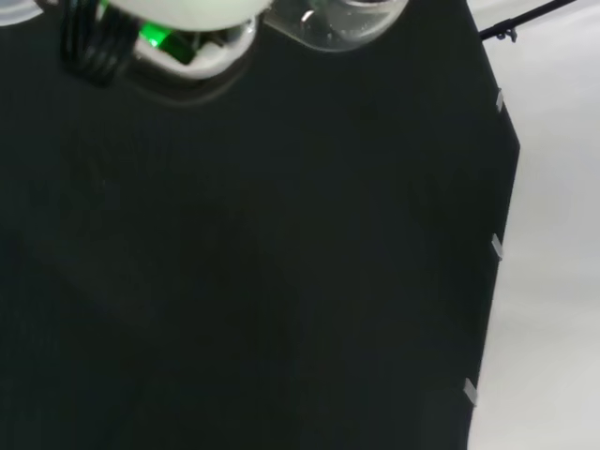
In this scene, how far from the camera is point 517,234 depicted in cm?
92.7

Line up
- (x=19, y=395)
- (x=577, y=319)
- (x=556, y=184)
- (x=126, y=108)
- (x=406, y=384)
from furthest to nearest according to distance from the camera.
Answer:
(x=556, y=184), (x=577, y=319), (x=406, y=384), (x=126, y=108), (x=19, y=395)

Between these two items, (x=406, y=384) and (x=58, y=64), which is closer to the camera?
(x=58, y=64)

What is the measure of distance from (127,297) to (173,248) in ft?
0.16

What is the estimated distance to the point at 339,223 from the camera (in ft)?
1.82

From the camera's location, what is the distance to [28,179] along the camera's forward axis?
313 millimetres

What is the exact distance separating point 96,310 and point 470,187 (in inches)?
24.95

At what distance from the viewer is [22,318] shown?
30.4 centimetres

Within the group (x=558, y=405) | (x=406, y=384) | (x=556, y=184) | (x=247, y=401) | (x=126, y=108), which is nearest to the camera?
(x=126, y=108)

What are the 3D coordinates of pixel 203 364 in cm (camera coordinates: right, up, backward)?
(-6.9, -9.7, -40.1)

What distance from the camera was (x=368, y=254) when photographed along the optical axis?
595 millimetres

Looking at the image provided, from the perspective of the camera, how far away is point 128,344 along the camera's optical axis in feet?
1.16

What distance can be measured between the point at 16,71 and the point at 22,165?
0.168 feet

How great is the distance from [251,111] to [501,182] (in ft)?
2.02

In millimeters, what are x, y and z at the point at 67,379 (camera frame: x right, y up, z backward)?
(-131, -85, -321)

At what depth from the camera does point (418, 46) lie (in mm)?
739

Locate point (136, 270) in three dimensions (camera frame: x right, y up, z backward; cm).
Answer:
(-10.5, -2.8, -36.3)

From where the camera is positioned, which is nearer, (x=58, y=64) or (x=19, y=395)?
(x=19, y=395)

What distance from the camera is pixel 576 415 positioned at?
27.43 inches

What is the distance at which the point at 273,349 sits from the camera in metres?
0.46

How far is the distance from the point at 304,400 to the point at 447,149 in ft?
1.45

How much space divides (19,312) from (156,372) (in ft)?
0.32

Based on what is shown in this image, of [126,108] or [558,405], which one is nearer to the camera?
[126,108]
